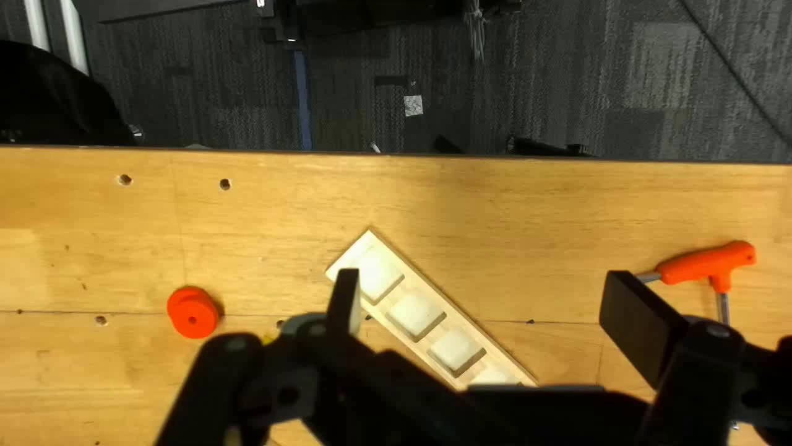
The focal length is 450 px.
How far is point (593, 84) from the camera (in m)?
1.195
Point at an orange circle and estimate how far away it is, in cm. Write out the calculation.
Position in the image: (190, 307)
Edge pixels: (172, 323), (212, 303)
Size in the image = sqrt((212 - 172)^2 + (323 - 303)^2) = 45 px
True size: about 3.9 cm
Depth = focal length * true size / size in the image = 450 * 3.9 / 45 = 39.0 cm
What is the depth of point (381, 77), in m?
1.193
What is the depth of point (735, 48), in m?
1.171
